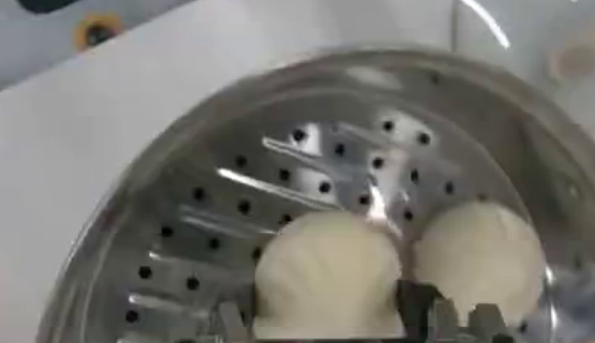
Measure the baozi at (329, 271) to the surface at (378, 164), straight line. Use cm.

10.0 centimeters.

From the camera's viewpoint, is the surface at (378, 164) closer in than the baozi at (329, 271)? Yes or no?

No.

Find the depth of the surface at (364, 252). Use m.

0.206 meters.

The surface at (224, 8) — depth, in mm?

424 millimeters.

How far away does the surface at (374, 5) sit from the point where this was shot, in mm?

462 millimeters.

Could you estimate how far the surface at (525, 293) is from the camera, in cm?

25.7 centimeters.

